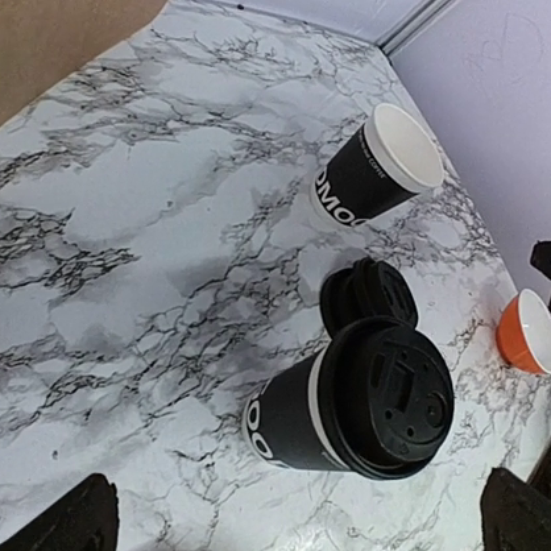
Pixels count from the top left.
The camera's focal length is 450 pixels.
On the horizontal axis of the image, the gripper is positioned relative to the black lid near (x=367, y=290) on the left.
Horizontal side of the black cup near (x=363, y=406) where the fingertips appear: left
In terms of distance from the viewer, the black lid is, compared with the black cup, farther.
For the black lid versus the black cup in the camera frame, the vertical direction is up.
